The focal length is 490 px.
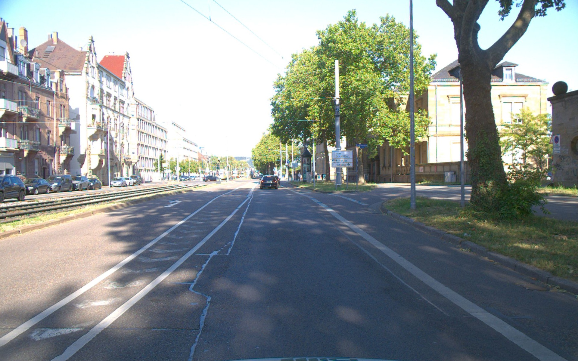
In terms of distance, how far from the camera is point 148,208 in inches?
791

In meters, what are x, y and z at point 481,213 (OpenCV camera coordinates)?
(4.93, 0.90, 12.78)

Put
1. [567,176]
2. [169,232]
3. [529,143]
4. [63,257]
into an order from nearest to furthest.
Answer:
[63,257], [169,232], [567,176], [529,143]

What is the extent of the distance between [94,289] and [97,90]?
76.5m

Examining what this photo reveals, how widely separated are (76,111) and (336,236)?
224 feet

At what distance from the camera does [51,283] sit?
6.75 m

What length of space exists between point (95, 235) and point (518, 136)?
3828 cm

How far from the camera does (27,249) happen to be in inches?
376

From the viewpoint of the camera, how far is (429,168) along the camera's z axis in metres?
43.9

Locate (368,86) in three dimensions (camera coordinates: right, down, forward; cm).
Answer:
(622, -725, 4050)

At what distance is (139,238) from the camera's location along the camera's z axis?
37.4 ft

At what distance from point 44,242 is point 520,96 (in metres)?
48.7

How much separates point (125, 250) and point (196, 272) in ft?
8.89

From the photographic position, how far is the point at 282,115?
62034 millimetres

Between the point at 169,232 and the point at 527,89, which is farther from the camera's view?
the point at 527,89

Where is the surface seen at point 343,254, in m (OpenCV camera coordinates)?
(0.96, 1.43, 9.48)

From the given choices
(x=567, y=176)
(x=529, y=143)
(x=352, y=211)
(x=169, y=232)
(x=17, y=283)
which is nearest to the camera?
(x=17, y=283)

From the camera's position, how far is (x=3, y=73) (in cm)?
4721

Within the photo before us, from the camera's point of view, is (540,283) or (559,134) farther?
(559,134)

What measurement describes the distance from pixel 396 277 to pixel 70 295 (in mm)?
4688

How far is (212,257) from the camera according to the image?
9186 millimetres

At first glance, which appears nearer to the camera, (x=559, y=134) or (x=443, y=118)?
(x=559, y=134)

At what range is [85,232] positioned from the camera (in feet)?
40.9
